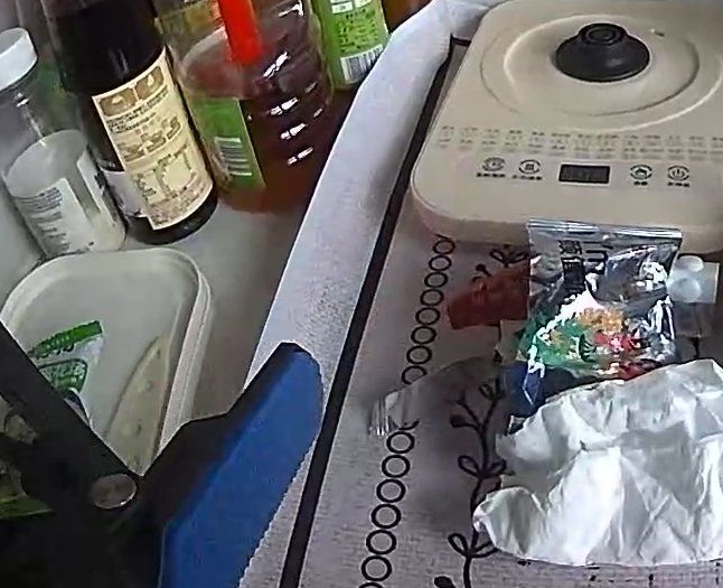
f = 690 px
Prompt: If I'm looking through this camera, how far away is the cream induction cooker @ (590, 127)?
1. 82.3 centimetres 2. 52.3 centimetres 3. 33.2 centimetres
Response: 3. 33.2 centimetres

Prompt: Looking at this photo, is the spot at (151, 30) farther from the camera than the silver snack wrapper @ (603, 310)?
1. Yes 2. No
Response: 1. Yes

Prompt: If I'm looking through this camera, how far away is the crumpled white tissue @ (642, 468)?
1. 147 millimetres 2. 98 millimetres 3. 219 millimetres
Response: 3. 219 millimetres

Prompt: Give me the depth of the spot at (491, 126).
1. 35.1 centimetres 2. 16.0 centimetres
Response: 1. 35.1 centimetres

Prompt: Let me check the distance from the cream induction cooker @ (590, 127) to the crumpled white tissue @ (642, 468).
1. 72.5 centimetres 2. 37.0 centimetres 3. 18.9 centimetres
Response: 3. 18.9 centimetres

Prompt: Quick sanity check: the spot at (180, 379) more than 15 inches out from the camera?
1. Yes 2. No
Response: 2. No

